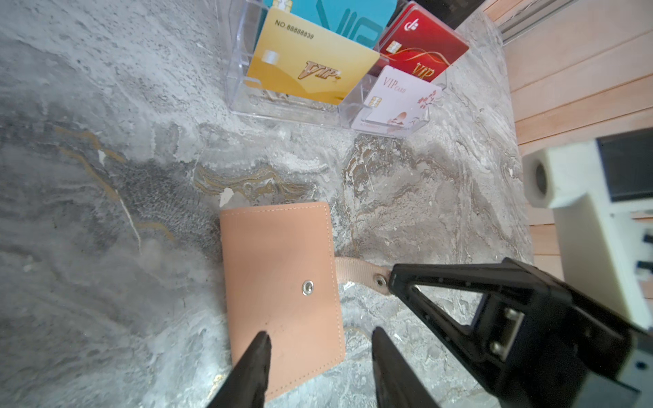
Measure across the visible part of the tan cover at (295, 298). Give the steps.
Real size ~ 7.2 cm
Endpoints: (227, 307), (338, 294)
Size in the image = sqrt((338 - 227)**2 + (307 - 294)**2) = 112 px
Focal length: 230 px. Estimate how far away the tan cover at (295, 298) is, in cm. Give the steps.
Distance from the camera = focal length * real size / size in the image = 230 * 7.2 / 112 = 14.8 cm
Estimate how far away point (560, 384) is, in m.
0.112
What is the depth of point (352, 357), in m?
0.193
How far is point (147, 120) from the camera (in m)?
0.130
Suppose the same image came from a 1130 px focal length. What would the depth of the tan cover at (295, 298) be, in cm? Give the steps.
Distance from the camera = focal length * real size / size in the image = 1130 * 7.2 / 112 = 72.6 cm
